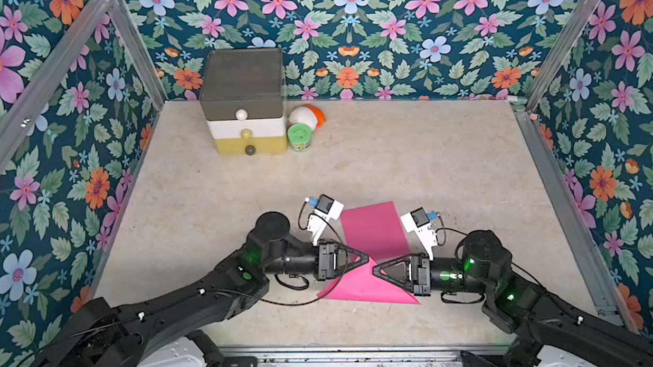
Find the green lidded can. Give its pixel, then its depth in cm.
(301, 135), 107.6 cm
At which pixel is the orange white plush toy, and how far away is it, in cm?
(310, 115), 111.8 cm
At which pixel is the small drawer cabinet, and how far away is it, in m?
(241, 99), 0.949 m
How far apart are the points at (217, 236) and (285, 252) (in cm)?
35.3
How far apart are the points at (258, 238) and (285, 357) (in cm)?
34.2
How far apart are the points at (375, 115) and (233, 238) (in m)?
0.554
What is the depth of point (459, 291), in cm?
66.1
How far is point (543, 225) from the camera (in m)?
0.962
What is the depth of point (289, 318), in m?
0.832
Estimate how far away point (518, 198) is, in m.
1.013
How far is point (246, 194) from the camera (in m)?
1.021
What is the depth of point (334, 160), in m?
1.087
